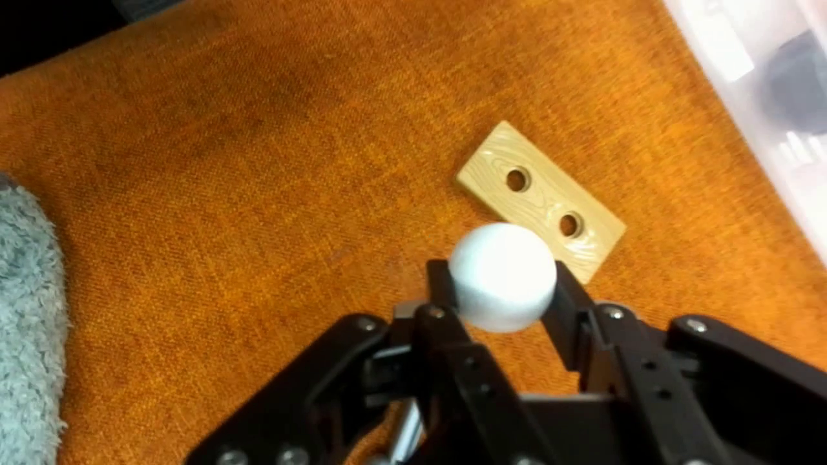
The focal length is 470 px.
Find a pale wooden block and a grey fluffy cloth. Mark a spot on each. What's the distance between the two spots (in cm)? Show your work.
Pale wooden block: at (545, 201), depth ~ 24.4 cm
Grey fluffy cloth: at (28, 329), depth ~ 19.1 cm
Difference in the image plane ~ 22.9 cm
Depth difference = 24.4 - 19.1 = 5.3 cm
Distance = sqrt(difference in the image plane**2 + depth difference**2) = sqrt(22.9**2 + 5.3**2) = 23.5 cm
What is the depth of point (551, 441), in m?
0.086
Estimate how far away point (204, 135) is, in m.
0.237
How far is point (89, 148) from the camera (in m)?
0.229
